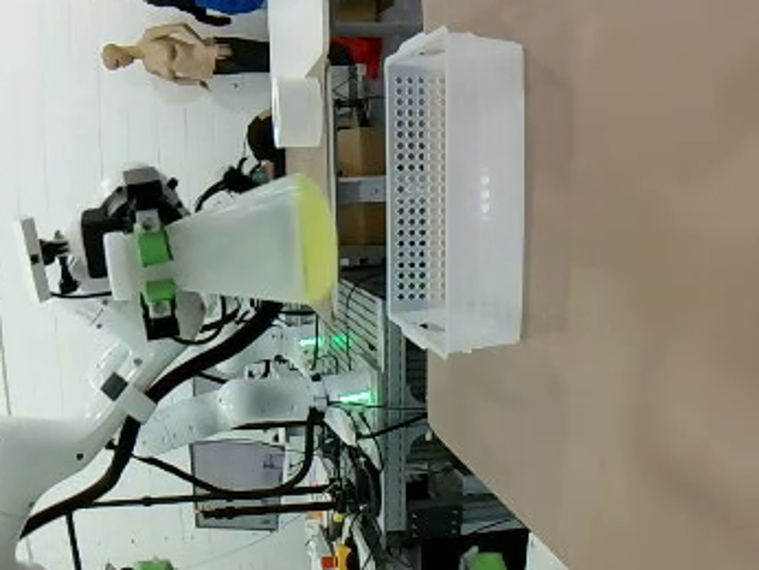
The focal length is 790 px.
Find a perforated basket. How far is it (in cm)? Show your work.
Position in the image: (457, 183)
Edges: (454, 33), (457, 351)
Size in the image = sqrt((457 - 454)^2 + (351 - 33)^2) = 318 px
Actual size ≈ 27.2 cm
Depth = focal length * actual size / size in the image = 790 * 27.2 / 318 = 67.6 cm
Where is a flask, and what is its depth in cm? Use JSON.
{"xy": [255, 248], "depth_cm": 60.0}
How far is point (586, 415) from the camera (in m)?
0.57
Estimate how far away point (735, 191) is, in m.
0.38
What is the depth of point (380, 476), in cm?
191.8
